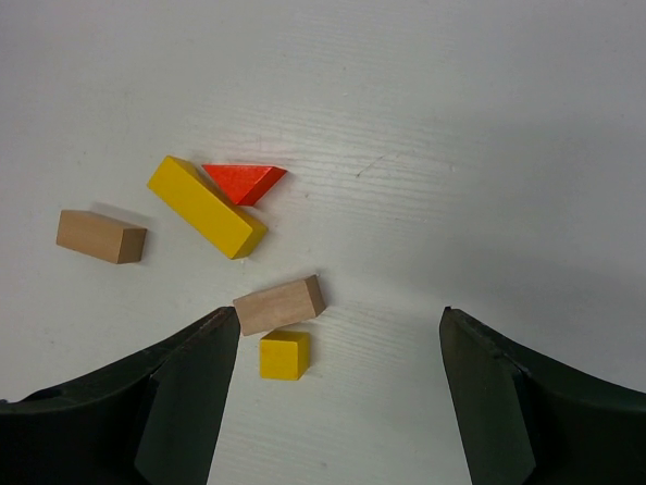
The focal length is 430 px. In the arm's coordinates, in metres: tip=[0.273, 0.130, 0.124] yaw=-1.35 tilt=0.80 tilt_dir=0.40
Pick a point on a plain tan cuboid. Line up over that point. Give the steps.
Plain tan cuboid: pixel (286, 305)
Where the gripper would land: (376, 276)
Error right in the picture ≈ -0.052 m
Error up in the picture ≈ -0.016 m
Picture right, in the arm's axes = (cos(yaw), sin(yaw)) = (cos(-1.35), sin(-1.35)) = (0.219, -0.976)
Picture up, in the arm's axes = (-sin(yaw), cos(yaw)) = (0.976, 0.219)
Move = error right × picture right + error up × picture up = -0.052 × (0.219, -0.976) + (-0.016) × (0.976, 0.219) = (-0.027, 0.047) m
Goal = tip + move = (0.273, 0.130) + (-0.027, 0.047) = (0.246, 0.177) m
Length of the move = √((-0.027)² + 0.047²) = 0.054 m
Already lined up (within 0.02 m)? 0.054 ≥ 0.02, so no
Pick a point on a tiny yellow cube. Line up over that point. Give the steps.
Tiny yellow cube: pixel (283, 348)
Where the gripper would land: (376, 276)
Error right in the picture ≈ -0.055 m
Error up in the picture ≈ -0.042 m
Picture right, in the arm's axes = (cos(yaw), sin(yaw)) = (cos(-1.35), sin(-1.35)) = (0.219, -0.976)
Picture up, in the arm's axes = (-sin(yaw), cos(yaw)) = (0.976, 0.219)
Move = error right × picture right + error up × picture up = -0.055 × (0.219, -0.976) + (-0.042) × (0.976, 0.219) = (-0.053, 0.044) m
Goal = tip + move = (0.273, 0.130) + (-0.053, 0.044) = (0.220, 0.174) m
Length of the move = √((-0.053)² + 0.044²) = 0.069 m
Already lined up (within 0.02 m)? 0.069 ≥ 0.02, so no
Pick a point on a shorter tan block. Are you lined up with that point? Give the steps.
Shorter tan block: pixel (104, 237)
Where the gripper would land: (376, 276)
Error right in the picture ≈ -0.178 m
Error up in the picture ≈ 0.026 m
Picture right, in the arm's axes = (cos(yaw), sin(yaw)) = (cos(-1.35), sin(-1.35)) = (0.219, -0.976)
Picture up, in the arm's axes = (-sin(yaw), cos(yaw)) = (0.976, 0.219)
Move = error right × picture right + error up × picture up = -0.178 × (0.219, -0.976) + 0.026 × (0.976, 0.219) = (-0.014, 0.179) m
Goal = tip + move = (0.273, 0.130) + (-0.014, 0.179) = (0.259, 0.309) m
Length of the move = √((-0.014)² + 0.179²) = 0.180 m
Lined up (within 0.02 m)? 0.180 ≥ 0.02, so no
